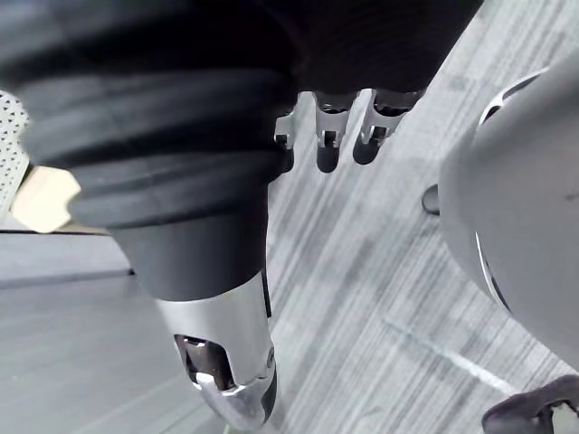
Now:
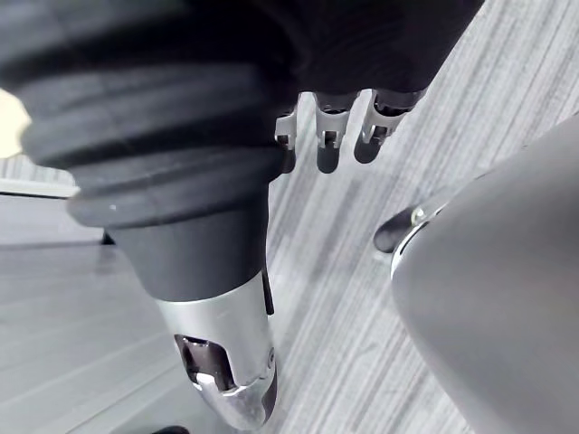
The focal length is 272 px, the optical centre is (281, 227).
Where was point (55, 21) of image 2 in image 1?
on the gripper
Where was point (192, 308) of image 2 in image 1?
on the gripper
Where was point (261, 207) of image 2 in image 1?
on the gripper
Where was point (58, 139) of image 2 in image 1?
on the gripper
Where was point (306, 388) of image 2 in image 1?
out of view
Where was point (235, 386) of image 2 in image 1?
on the gripper
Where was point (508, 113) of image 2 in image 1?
hidden
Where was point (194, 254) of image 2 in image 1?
on the gripper
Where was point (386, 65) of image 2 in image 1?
on the gripper
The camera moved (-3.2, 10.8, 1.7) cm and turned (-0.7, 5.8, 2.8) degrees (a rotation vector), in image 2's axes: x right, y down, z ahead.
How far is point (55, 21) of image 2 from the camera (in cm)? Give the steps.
Same point in image 1: it moves with the camera, so can't triangulate
Depth ≈ 3.6 cm
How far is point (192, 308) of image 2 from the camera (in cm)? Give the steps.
Same point in image 1: it moves with the camera, so can't triangulate
Depth ≈ 6.8 cm
